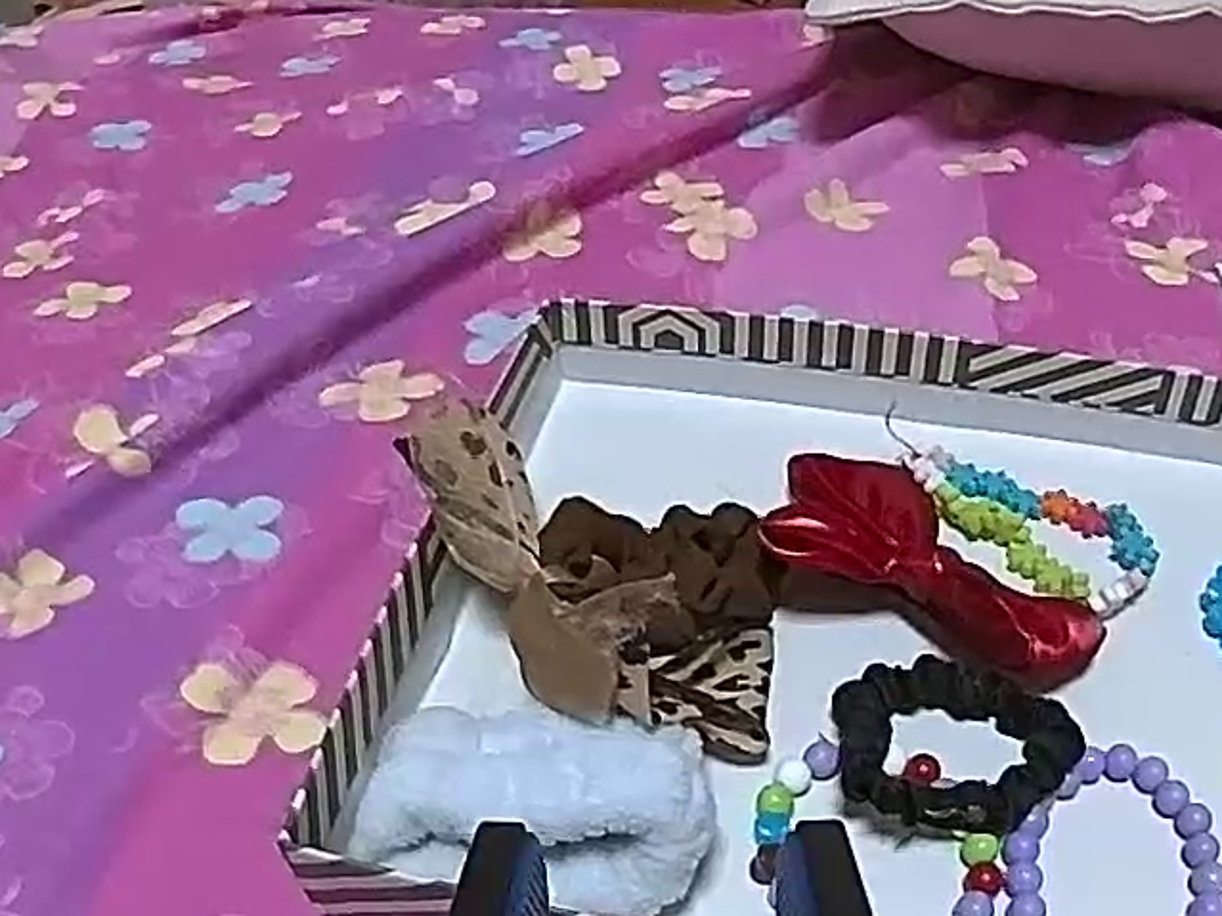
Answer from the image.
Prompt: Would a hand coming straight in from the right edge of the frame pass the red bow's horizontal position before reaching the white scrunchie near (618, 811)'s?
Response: Yes

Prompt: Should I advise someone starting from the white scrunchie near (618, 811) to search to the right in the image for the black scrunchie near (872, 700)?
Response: Yes

